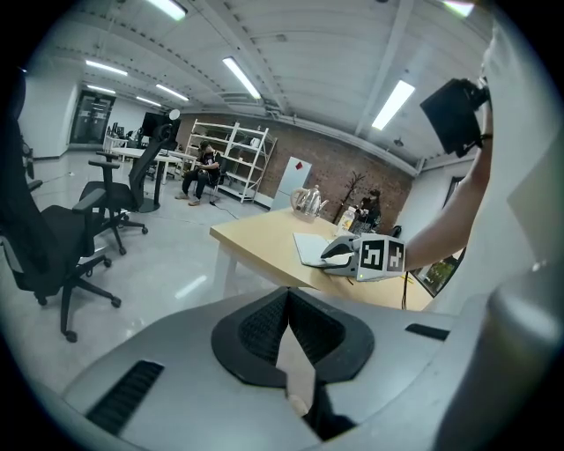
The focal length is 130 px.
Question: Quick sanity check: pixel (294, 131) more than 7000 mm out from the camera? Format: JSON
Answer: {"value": false}

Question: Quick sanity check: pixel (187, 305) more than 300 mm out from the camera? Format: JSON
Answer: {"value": true}

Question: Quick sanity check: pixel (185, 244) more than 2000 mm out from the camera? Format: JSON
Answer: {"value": false}

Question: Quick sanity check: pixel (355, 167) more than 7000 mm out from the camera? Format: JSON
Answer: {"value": false}

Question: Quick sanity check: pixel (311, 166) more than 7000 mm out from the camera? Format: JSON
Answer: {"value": false}

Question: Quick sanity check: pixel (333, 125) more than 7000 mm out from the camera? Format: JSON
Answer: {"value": false}

